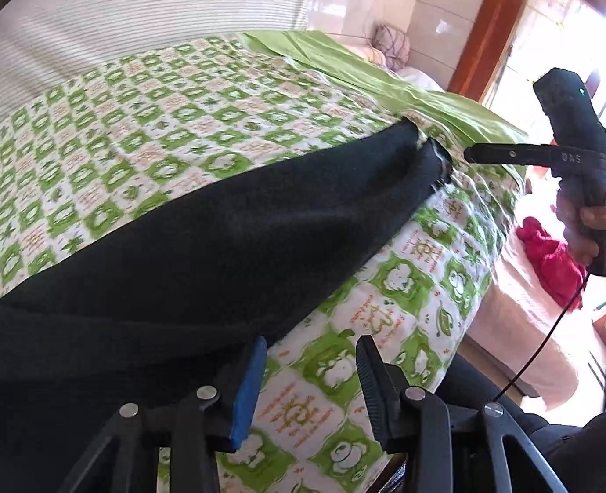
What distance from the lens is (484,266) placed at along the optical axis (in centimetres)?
23.5

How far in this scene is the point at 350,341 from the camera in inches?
6.77

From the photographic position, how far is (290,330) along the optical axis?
17.4cm

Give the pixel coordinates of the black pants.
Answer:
(211, 249)

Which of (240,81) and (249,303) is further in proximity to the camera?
(240,81)

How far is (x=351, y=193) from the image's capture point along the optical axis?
23.9 centimetres

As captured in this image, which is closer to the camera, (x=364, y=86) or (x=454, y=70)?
(x=364, y=86)

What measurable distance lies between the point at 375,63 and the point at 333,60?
79.5cm

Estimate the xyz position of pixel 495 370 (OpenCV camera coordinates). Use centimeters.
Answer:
(91.5, 56.6, 94.2)

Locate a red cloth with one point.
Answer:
(549, 262)

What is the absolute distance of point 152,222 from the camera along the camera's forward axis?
0.173 metres

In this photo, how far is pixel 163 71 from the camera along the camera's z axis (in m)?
0.395

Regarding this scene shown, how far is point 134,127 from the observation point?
303mm

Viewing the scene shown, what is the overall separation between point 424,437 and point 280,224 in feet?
0.544

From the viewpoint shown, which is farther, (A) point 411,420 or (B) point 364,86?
(B) point 364,86

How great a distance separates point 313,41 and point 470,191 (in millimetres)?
638

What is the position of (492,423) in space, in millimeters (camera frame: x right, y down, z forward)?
(55, 50, 51)

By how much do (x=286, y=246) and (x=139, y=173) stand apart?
0.199 m

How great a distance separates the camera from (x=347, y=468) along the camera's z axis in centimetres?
13.0
